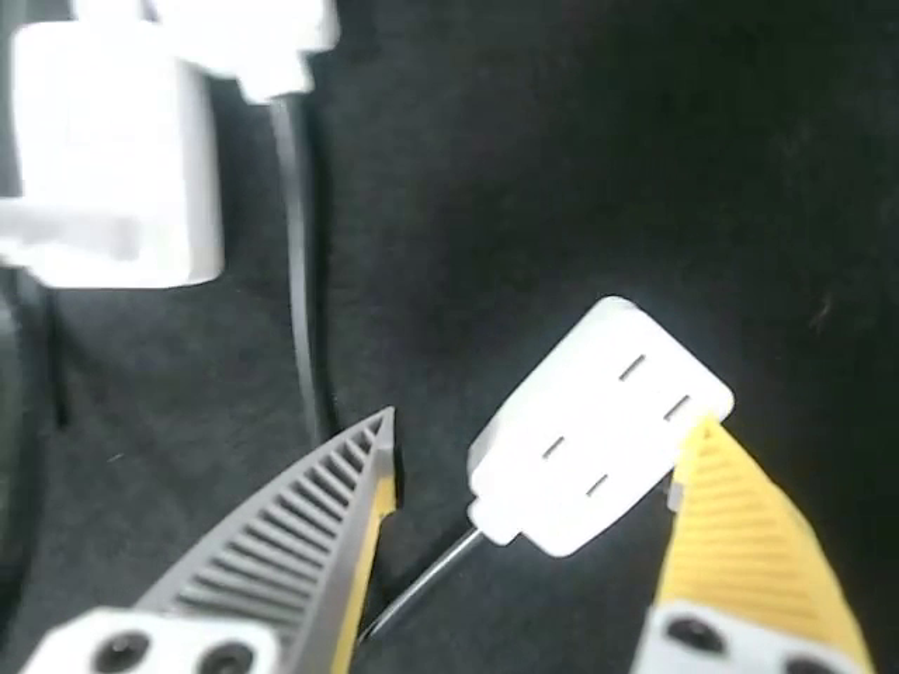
I'm curious how wide the white outlet socket block located at <592, 428> is. Use centimetres. Answer in a sentence. To fit around the white outlet socket block located at <592, 428>, the fingers should spread 3.3 centimeters.
depth from camera for the white outlet socket block located at <592, 428>
Use centimetres. Answer in a sentence. The white outlet socket block located at <592, 428> is at a depth of 12.5 centimeters.
Need to know how long the white outlet socket block located at <592, 428> is before moving on. Use centimetres. Answer in a sentence. Measured end to end, the white outlet socket block located at <592, 428> is approximately 5.7 centimeters.
